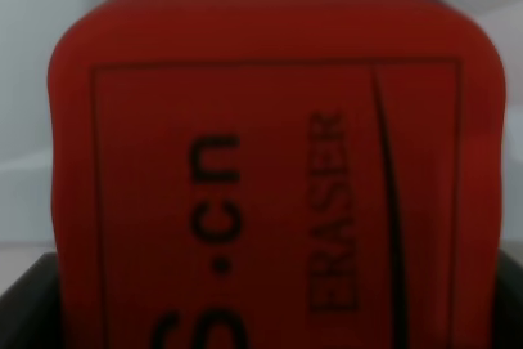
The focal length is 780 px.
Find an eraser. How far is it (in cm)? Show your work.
Location: (271, 161)
Opposite edges: (53, 191), (501, 191)
Size in pixels = 501 - 53 = 448 px
Actual size ~ 5.0 cm
Distance = focal length * actual size / size in pixels = 780 * 5.0 / 448 = 8.7 cm
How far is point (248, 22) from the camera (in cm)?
8.6
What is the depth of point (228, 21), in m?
0.086
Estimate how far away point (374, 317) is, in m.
0.090
